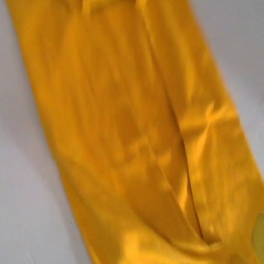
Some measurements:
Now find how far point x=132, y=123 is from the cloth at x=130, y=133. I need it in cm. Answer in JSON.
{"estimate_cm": 1.3}
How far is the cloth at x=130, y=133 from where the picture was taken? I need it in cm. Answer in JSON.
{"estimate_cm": 32.3}
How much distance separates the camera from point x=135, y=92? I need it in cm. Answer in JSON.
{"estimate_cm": 33.8}
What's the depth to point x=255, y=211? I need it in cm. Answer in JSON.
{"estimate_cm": 32.9}
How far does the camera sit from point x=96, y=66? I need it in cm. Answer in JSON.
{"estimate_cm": 33.5}
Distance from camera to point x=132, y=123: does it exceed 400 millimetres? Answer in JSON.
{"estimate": false}
